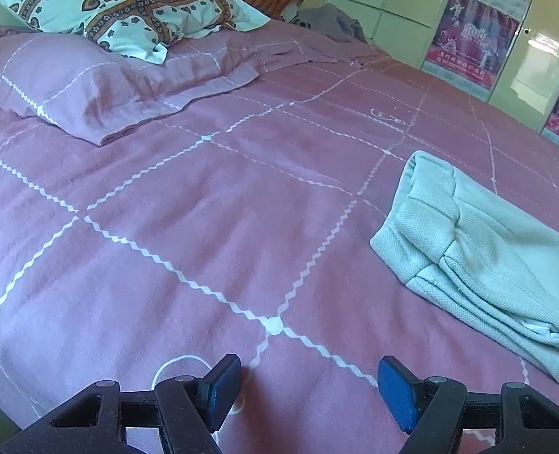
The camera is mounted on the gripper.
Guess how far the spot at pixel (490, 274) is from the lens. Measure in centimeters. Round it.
Roughly 22 cm.
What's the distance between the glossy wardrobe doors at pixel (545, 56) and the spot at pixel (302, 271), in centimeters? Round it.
Roughly 206 cm.
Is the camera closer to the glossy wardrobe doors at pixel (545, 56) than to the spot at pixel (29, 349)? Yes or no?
No.
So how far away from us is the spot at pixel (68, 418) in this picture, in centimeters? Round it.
Roughly 7 cm.
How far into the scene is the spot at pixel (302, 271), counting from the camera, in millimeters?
Roughly 212 mm.
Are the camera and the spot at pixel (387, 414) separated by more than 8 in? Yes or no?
No.
